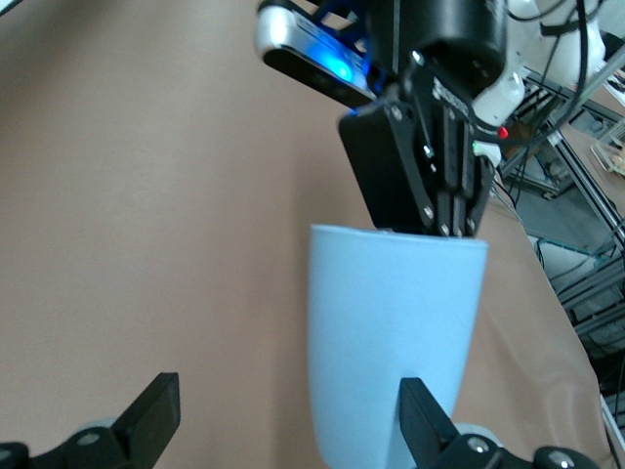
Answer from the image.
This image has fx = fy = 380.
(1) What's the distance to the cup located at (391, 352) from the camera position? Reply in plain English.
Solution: The estimated depth of the cup located at (391, 352) from the camera is 14.6 cm.
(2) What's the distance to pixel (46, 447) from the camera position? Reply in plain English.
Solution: The estimated depth of pixel (46, 447) from the camera is 35.7 cm.
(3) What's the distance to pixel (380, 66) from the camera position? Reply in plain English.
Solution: The estimated depth of pixel (380, 66) from the camera is 20.0 cm.
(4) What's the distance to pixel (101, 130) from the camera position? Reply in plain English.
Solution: The estimated depth of pixel (101, 130) from the camera is 61.4 cm.
